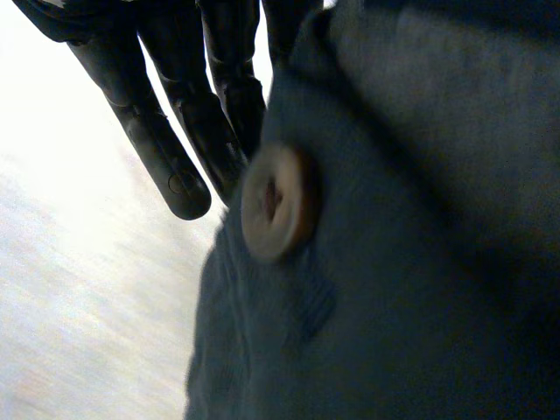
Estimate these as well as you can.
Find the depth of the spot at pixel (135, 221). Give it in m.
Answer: 0.606
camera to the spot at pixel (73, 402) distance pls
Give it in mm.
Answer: 484
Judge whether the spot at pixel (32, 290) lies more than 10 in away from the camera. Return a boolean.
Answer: true
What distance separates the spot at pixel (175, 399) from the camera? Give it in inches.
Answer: 20.7
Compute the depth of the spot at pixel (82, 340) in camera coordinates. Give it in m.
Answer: 0.515
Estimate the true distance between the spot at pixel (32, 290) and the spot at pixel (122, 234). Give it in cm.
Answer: 15.2
